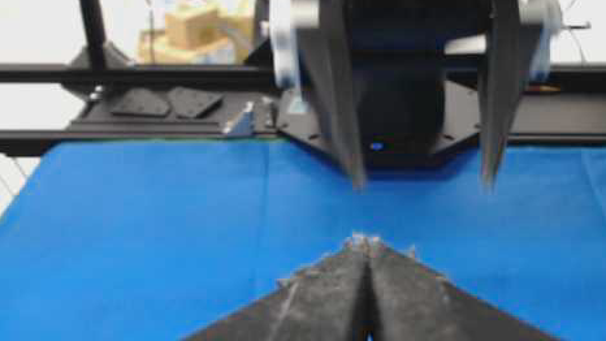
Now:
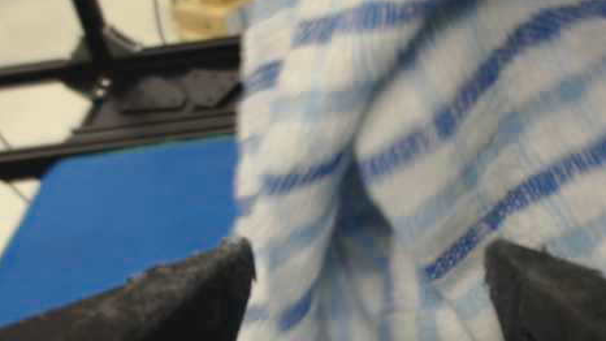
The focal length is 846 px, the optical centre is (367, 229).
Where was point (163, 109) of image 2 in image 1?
[148, 115]
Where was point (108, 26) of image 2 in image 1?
[108, 41]
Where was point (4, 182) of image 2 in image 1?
[7, 157]
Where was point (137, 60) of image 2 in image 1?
[129, 73]
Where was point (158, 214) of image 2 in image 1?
[141, 192]
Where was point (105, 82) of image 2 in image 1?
[99, 88]
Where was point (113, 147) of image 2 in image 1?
[106, 139]
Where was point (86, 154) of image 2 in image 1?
[83, 140]
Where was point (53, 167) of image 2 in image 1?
[54, 148]
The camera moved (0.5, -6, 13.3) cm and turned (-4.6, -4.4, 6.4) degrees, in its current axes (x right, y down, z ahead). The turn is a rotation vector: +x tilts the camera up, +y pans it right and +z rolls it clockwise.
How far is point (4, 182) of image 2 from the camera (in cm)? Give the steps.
Same point in image 1: (7, 157)
Lens distortion: small
Corrected for the turn = (7, 157) rotated by (4.6, 4.4, -6.4) degrees = (69, 128)
Shift in x = 69 - 4 = 65 px
Pixels from centre = 69 - 367 = -298 px
Depth = (focal length * move right - pixels from centre * move ahead) / shift = (846 * 0.5 - (-298) * 13.3) / 65 = (423 - (-3963.4)) / 65 = 4386.4 / 65 = 67.5 cm
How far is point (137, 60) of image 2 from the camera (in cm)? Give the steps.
Same point in image 1: (129, 73)
Lens distortion: small
Corrected for the turn = (129, 73) rotated by (4.6, 4.4, -6.4) degrees = (175, 29)
Shift in x = 175 - 137 = 38 px
Pixels from centre = 175 - 367 = -192 px
Depth = (focal length * move right - pixels from centre * move ahead) / shift = (846 * 0.5 - (-192) * 13.3) / 38 = (423 - (-2553.6)) / 38 = 2976.6 / 38 = 78.3 cm
